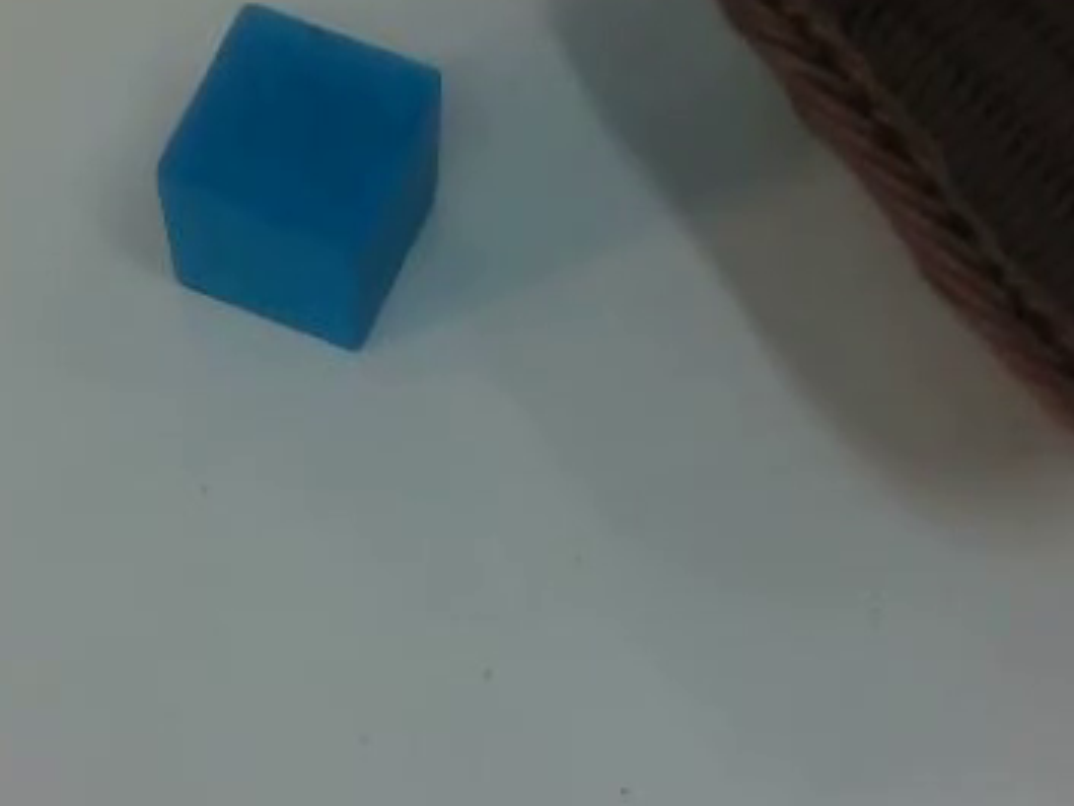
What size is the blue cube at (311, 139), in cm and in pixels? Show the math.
Real span ≈ 6.6 cm
Edges: (247, 308), (351, 38)
Span in pixels = √((351 - 247)² + (308 - 38)²) = 289 px
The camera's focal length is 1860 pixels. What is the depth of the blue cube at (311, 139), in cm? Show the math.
Distance = focal length × real span / span in pixels = 1860 × 6.6 / 289 = 42.5 cm
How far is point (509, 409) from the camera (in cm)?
44.3
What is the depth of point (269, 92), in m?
0.417
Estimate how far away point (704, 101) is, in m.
0.475
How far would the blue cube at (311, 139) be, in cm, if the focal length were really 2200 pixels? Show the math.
Distance = focal length × real span / span in pixels = 2200 × 6.6 / 289 = 50.2 cm
